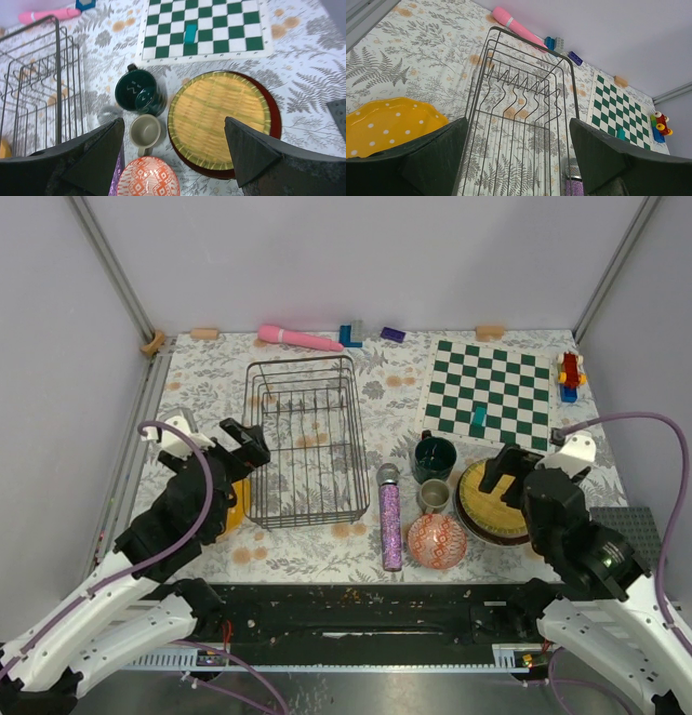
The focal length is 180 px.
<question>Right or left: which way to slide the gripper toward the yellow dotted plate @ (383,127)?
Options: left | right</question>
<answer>left</answer>
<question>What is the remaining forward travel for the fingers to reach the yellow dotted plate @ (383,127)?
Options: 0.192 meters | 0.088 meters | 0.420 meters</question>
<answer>0.088 meters</answer>
